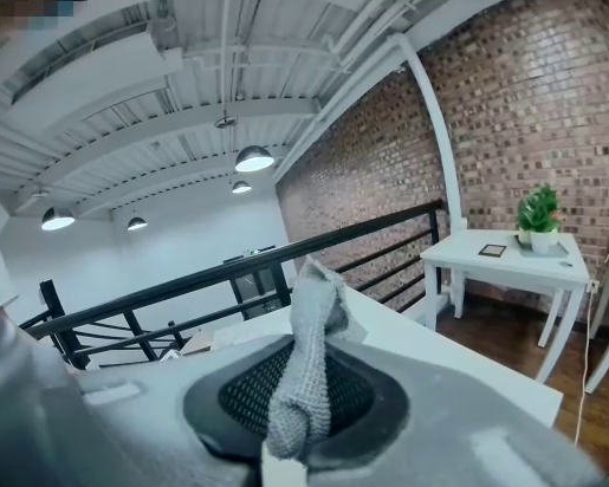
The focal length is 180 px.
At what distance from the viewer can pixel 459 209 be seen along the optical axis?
3.752 feet

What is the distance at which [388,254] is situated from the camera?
2.230m

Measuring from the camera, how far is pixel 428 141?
130.9cm

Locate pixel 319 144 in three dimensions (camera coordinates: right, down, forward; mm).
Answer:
(279, -1776, 2964)

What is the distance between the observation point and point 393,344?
0.397 metres

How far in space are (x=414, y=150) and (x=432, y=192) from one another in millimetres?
442

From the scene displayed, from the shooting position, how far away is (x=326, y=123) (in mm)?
2509

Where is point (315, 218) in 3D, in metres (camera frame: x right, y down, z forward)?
(0.244, -0.580, 4.029)

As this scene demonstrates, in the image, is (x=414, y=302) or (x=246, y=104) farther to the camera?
(x=246, y=104)

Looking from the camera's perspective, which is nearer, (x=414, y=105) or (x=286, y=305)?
(x=286, y=305)

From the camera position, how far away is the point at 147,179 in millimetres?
3125

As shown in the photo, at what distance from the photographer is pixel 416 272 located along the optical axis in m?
1.855

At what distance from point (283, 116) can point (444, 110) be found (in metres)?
2.223

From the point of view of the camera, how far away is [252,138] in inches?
137.50

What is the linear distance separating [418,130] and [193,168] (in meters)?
4.267

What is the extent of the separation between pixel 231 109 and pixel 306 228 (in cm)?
319.9

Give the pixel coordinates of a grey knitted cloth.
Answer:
(306, 374)

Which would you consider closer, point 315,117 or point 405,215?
point 405,215
